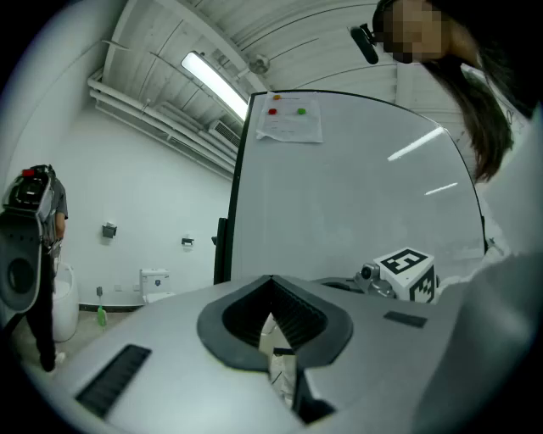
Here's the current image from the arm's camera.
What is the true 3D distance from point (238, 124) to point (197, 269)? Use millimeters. roughly 2550 mm
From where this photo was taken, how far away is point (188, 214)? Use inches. Close to 74.8 in.
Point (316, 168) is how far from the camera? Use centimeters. I'd say 31.6 cm.
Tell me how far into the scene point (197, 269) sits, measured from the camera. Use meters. Around 1.917 m.
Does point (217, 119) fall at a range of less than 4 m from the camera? Yes.
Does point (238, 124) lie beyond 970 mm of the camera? Yes.
